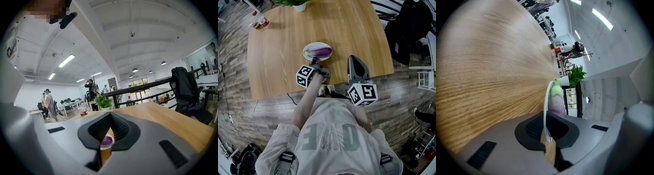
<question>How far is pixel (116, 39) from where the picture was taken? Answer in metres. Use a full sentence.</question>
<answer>In this image, the depth of pixel (116, 39) is roughly 2.16 metres.</answer>
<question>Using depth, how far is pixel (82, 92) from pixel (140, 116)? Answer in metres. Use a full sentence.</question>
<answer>A string stretched from pixel (82, 92) to pixel (140, 116) would measure 6.84 metres.</answer>
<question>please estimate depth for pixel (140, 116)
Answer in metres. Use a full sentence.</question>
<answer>From the lens, pixel (140, 116) is about 0.41 metres away.</answer>
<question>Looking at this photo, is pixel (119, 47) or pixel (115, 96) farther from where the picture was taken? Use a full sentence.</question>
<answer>In terms of distance to the camera, between pixel (119, 47) and pixel (115, 96) the larger belongs to pixel (119, 47).</answer>
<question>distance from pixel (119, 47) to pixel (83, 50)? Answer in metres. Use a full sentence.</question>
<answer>Between pixel (119, 47) and pixel (83, 50), the distance is 2.24 metres.</answer>
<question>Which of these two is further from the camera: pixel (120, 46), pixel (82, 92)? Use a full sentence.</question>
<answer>Comparing pixel (120, 46) with pixel (82, 92), the object at greater depth is pixel (82, 92).</answer>
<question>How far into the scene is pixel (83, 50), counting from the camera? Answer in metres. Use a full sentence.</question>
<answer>Pixel (83, 50) sits 2.39 metres from the camera.</answer>
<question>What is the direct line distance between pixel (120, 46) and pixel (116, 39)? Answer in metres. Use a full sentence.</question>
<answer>The actual distance between pixel (120, 46) and pixel (116, 39) is close to 0.66 metres.</answer>
